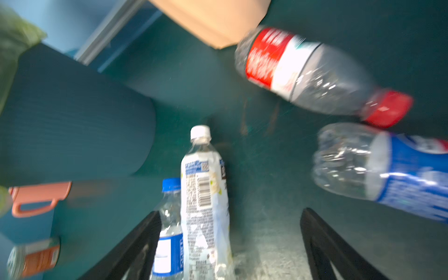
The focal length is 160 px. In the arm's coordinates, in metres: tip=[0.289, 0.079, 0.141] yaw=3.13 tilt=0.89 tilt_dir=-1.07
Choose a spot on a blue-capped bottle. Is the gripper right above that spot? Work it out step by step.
Blue-capped bottle: pixel (168, 259)
Where the gripper would land: (275, 197)
Gap right in the image ≈ -0.132 m
Gap up in the image ≈ -0.073 m
Image right, in the arm's axes = (cos(yaw), sin(yaw)) = (cos(3.13), sin(3.13)) = (-1.000, 0.012)
Image up, in the arm's axes = (-sin(yaw), cos(yaw)) = (-0.012, -1.000)
Move = gap right × image right + gap up × image up = -0.132 × (-1.000, 0.012) + (-0.073) × (-0.012, -1.000) = (0.133, 0.071) m
Target = tip + move = (0.289, 0.079) + (0.133, 0.071) = (0.422, 0.150) m
Length of the move = √(0.133² + 0.071²) = 0.151 m
Lined up (within 0.02 m)? 0.151 ≥ 0.02, so no
